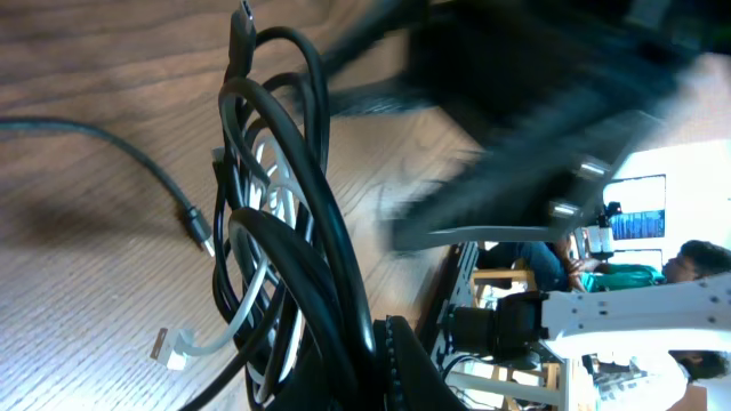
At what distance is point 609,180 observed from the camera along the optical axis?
115mm

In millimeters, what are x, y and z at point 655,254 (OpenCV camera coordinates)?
(1846, 310, 2363)

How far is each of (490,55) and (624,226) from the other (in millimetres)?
2827

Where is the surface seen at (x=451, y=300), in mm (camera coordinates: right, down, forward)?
(123, 139, 545)

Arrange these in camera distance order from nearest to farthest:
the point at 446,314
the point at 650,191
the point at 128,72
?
the point at 128,72
the point at 446,314
the point at 650,191

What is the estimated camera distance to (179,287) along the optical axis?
240mm

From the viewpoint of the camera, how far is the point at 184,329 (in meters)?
0.24

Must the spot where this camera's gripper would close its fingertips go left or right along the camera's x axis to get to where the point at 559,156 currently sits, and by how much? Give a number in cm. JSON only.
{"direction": "right", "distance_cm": 5.5}

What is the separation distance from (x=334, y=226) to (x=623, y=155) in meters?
0.09

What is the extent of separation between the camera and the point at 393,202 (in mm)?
489

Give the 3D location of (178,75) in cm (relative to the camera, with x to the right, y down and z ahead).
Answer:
(-12.9, -8.9, 25.2)

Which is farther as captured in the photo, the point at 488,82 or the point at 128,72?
the point at 128,72

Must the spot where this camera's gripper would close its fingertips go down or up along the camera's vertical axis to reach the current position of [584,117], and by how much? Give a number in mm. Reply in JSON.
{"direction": "up", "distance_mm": 58}

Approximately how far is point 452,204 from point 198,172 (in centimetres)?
20.8

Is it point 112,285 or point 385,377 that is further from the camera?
point 112,285

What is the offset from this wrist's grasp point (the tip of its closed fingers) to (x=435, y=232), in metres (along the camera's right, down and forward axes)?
(0.022, -0.026, 0.020)

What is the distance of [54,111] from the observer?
0.19 m

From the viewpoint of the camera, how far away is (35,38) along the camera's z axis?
0.19 meters

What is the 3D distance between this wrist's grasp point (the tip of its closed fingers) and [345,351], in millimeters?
23

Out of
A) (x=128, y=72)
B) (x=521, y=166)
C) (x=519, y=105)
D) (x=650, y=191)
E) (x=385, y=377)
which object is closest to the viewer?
(x=385, y=377)

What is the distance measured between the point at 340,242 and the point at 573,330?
414 millimetres

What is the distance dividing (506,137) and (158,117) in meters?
0.22

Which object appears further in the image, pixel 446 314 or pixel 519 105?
pixel 446 314

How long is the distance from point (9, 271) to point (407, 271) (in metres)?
0.40

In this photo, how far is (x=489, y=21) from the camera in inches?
5.41

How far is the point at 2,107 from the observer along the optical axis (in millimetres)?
176

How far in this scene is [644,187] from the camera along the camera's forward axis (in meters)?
2.42
